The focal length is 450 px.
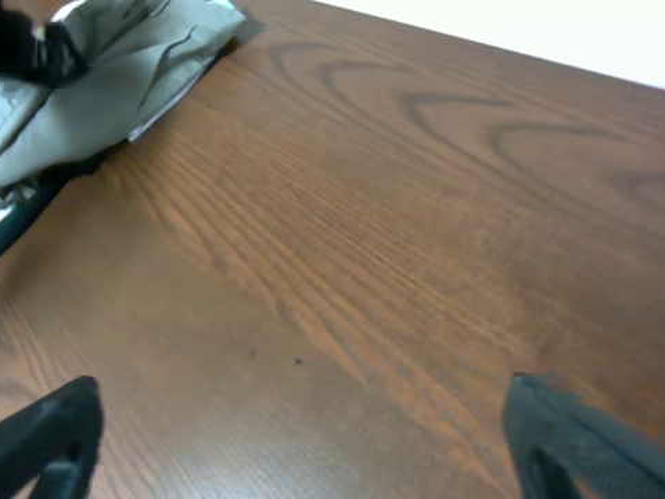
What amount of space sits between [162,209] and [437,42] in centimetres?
34.0

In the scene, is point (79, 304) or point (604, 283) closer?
point (604, 283)

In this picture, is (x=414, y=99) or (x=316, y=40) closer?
(x=414, y=99)

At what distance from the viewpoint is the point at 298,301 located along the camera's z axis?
366 millimetres

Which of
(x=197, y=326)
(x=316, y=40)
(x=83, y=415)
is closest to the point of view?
(x=83, y=415)

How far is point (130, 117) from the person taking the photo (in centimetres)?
49.9

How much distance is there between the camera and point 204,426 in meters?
0.330

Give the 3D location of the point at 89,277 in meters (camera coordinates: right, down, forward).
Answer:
(-0.241, 0.028, 0.428)

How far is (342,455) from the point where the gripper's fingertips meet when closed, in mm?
232

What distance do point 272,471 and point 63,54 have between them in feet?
1.528

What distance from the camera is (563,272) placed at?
333 mm

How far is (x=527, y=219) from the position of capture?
360mm

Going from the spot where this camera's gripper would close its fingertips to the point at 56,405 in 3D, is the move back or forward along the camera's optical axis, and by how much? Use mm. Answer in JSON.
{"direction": "back", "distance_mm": 20}

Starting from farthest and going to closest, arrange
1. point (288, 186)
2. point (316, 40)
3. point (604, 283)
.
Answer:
point (316, 40) > point (288, 186) > point (604, 283)

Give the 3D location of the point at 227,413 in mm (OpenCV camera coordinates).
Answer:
(-79, 123, 332)

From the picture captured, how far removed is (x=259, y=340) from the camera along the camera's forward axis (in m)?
0.356

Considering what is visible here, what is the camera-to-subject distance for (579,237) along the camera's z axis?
34.3cm

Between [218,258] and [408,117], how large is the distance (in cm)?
22.7

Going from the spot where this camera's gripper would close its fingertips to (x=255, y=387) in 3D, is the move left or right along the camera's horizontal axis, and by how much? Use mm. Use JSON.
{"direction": "left", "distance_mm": 51}

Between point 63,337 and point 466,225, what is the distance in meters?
0.372

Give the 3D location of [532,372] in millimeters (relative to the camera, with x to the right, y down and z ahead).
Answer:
(131, 80, 304)

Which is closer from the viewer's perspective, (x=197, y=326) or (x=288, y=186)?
(x=197, y=326)

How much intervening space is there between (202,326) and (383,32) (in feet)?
1.250

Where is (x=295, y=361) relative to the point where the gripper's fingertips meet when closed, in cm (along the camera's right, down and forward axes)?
(-2.1, 5.0, 24.7)

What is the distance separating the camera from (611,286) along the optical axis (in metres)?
0.321

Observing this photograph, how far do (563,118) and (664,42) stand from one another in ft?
0.274

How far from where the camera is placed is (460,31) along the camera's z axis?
47.7 centimetres
